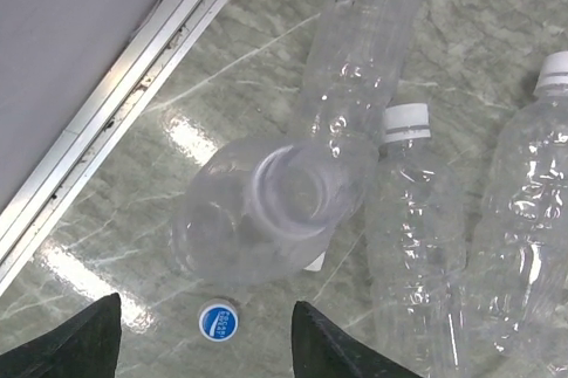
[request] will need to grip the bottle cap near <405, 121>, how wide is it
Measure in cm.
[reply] 2.8 cm
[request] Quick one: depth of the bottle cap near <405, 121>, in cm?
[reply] 30.2 cm
